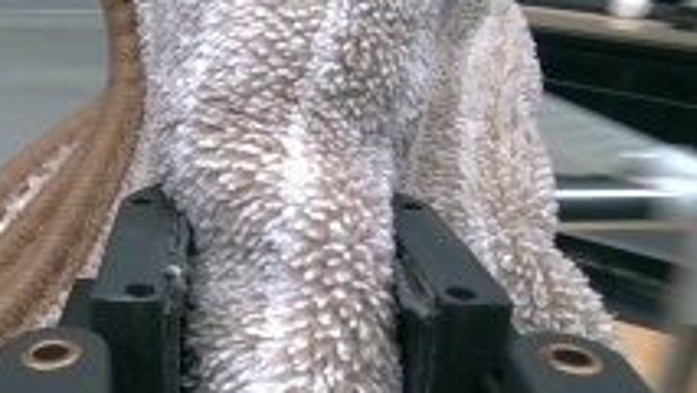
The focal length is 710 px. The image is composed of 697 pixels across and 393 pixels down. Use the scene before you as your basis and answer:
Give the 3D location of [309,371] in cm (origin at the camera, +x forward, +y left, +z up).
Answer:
(7.8, 0.5, -1.9)

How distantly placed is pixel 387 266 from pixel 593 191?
0.280 ft

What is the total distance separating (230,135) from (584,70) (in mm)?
1702

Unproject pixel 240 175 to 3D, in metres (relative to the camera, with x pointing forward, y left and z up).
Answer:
(0.088, 0.014, 0.003)

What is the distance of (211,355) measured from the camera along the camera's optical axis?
81 millimetres

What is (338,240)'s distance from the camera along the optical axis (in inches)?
3.37

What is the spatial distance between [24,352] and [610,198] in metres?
0.129

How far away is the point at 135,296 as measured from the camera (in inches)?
2.89

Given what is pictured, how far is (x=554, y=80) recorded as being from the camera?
66.66 inches

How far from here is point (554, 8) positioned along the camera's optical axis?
1349 mm

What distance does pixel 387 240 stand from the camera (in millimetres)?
91

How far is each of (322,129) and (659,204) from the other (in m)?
0.103

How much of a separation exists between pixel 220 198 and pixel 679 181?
122 millimetres

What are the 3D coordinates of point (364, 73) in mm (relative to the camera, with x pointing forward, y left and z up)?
(96, -2, 16)

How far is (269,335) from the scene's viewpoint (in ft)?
0.262

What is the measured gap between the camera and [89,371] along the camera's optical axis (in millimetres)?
63

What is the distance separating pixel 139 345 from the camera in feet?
0.234
